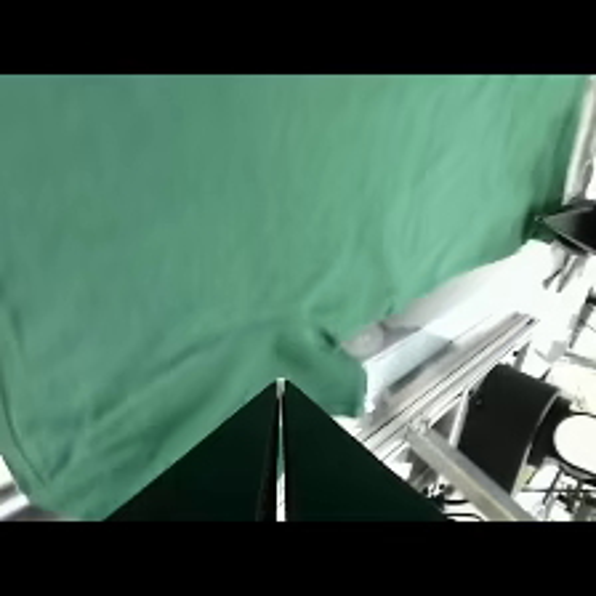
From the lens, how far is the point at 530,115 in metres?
0.580

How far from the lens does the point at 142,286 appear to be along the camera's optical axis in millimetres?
280

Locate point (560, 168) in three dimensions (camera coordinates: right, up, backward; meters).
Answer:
(0.310, 0.153, -0.702)

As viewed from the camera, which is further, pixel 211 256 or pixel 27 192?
pixel 211 256

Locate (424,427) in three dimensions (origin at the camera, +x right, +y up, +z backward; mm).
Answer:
(133, -108, -580)

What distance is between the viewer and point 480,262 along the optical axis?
61.3 centimetres

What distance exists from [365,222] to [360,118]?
7.2cm

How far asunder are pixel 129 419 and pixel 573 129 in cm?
59.8

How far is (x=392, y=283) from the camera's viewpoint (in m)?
0.481

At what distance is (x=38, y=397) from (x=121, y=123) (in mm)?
114

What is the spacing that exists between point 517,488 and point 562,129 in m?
0.383

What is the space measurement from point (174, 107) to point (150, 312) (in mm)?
91

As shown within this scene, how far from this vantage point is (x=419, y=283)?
520 mm

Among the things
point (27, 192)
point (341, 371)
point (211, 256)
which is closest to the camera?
point (27, 192)

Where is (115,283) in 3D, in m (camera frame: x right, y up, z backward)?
(-0.068, 0.010, -0.267)

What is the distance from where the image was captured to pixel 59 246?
0.239 meters

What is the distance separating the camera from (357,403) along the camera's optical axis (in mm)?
471

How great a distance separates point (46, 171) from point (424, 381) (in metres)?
0.474

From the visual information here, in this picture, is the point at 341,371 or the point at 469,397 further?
the point at 469,397

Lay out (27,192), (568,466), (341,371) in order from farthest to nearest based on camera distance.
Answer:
(568,466) > (341,371) > (27,192)

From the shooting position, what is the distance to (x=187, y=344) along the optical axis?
31.9cm

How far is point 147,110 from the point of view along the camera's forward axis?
0.245m

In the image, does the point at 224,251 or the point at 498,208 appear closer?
the point at 224,251
